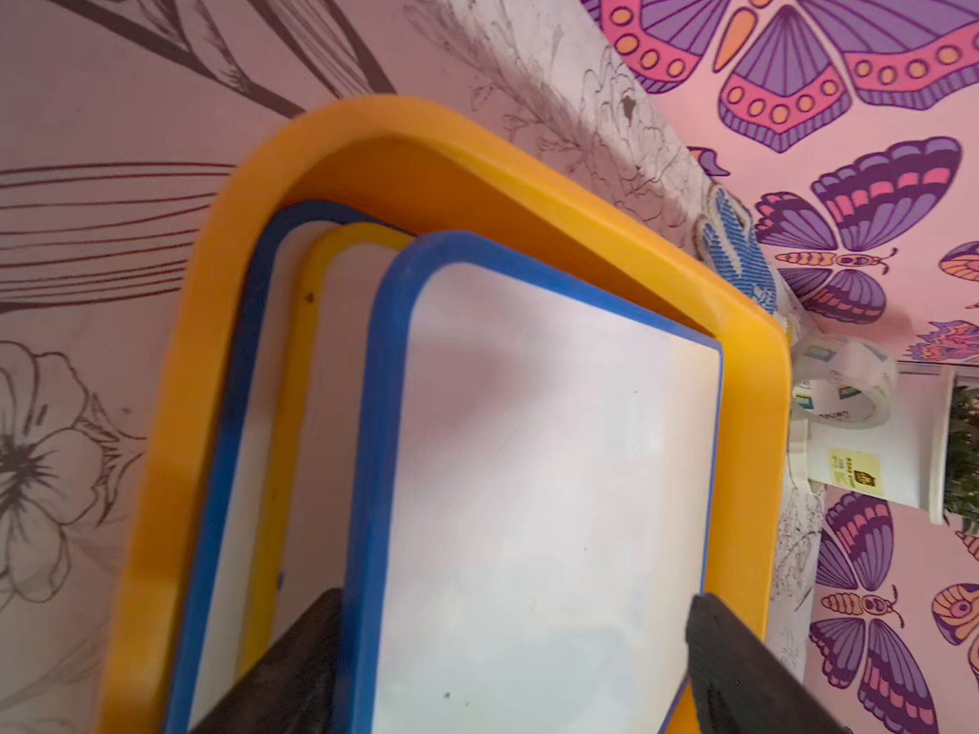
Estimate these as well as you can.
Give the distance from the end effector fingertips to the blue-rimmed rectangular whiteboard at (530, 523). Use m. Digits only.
0.034
